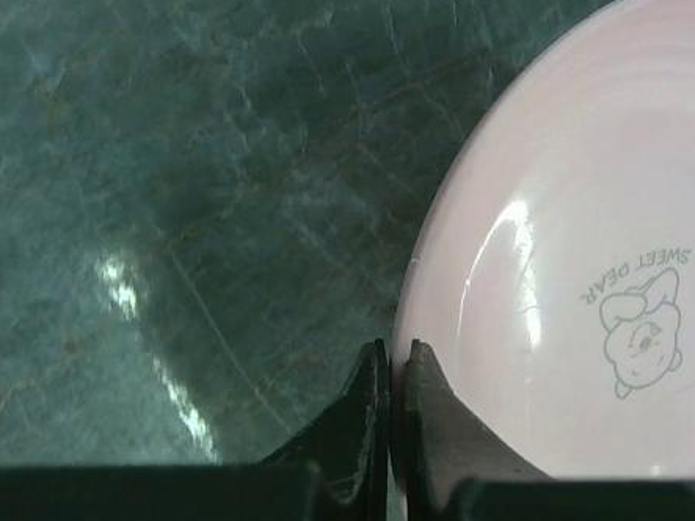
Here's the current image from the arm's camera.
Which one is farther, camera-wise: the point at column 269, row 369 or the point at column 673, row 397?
point at column 269, row 369
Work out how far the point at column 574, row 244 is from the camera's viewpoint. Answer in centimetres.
16.6
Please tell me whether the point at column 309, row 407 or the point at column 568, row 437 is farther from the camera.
point at column 309, row 407
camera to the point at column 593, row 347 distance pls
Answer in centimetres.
17.6
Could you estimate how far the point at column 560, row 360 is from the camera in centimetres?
17.3
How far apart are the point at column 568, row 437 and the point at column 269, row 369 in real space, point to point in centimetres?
10.8
